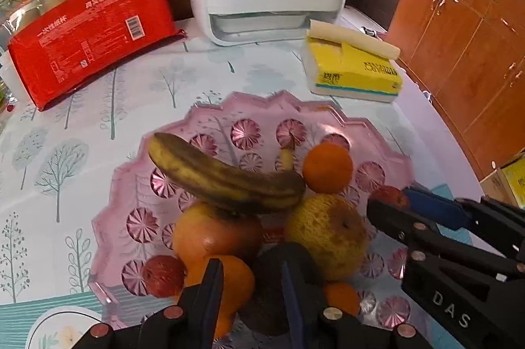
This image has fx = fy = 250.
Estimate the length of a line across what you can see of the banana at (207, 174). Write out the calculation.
Real span: about 11.3 cm
Edge pixels: (150, 157), (299, 202)
Span in pixels = sqrt((299 - 150)^2 + (202 - 157)^2) = 156 px
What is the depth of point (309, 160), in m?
0.197
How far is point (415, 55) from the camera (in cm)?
127.8
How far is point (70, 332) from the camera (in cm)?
18.0
